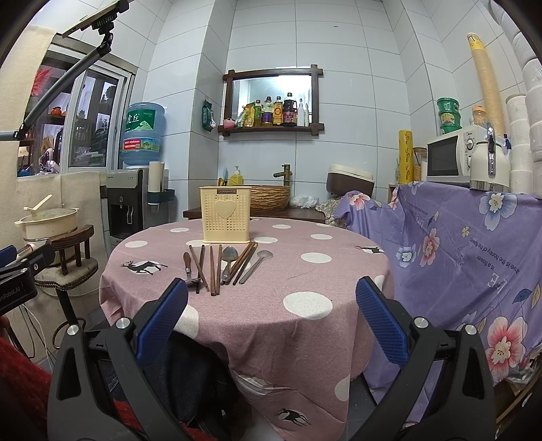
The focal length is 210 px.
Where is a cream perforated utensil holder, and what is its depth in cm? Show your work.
Location: (224, 206)
Endpoints: (202, 214), (249, 214)
Size in pixels = 249 − 202 = 47 px
Real size ≈ 12.9 cm
Depth = focal length × real size / size in pixels = 210 × 12.9 / 47 = 57.6 cm
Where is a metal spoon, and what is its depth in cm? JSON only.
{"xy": [264, 253], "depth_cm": 47.6}
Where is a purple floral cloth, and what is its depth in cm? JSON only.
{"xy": [446, 250], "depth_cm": 52.6}
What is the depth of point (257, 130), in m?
1.390
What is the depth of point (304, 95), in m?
1.302
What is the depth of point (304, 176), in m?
1.421
